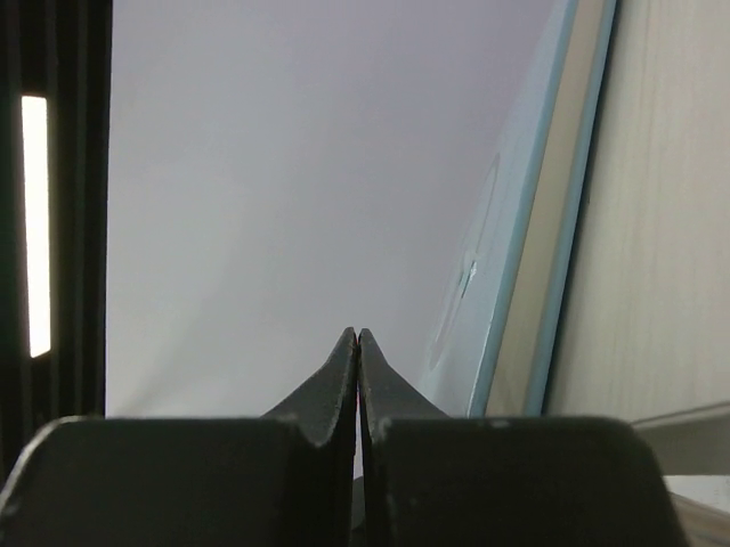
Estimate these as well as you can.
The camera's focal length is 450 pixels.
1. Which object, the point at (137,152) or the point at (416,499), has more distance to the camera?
The point at (137,152).
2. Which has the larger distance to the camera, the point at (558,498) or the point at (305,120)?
The point at (305,120).
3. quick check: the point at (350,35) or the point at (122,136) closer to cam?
The point at (350,35).
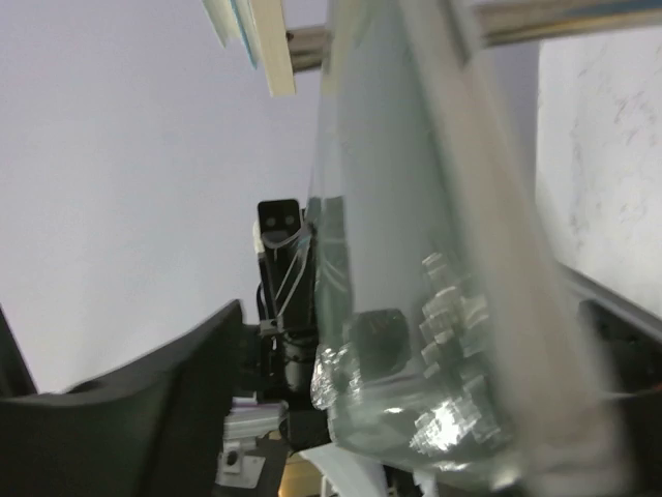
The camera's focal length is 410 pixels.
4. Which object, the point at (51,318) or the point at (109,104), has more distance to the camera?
The point at (51,318).
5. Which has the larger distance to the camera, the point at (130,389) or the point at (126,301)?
The point at (126,301).
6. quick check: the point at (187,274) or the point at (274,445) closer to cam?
The point at (187,274).
